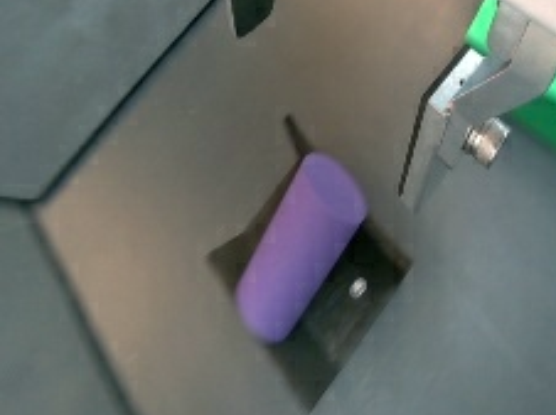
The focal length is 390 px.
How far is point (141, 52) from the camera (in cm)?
38.8
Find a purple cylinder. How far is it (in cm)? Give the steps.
Location: (318, 214)
Endpoints: (267, 233), (330, 266)
Apparent size = sqrt((330 - 267)**2 + (266 - 233)**2) = 71 px
Physical size ~ 4.7 cm
Depth = focal length * physical size / apparent size = 390 * 4.7 / 71 = 25.8 cm
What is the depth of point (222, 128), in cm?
37.4
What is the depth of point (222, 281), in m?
0.30
